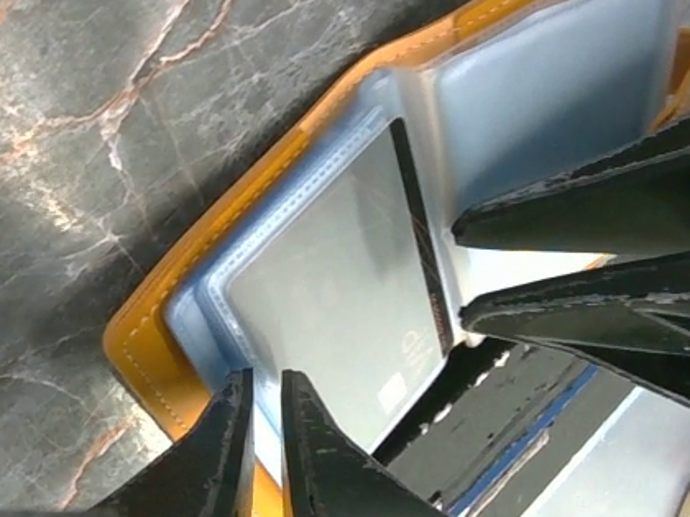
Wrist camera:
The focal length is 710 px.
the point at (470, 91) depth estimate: 15.7 cm
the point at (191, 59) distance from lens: 12.4 cm
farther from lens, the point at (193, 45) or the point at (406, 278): the point at (406, 278)
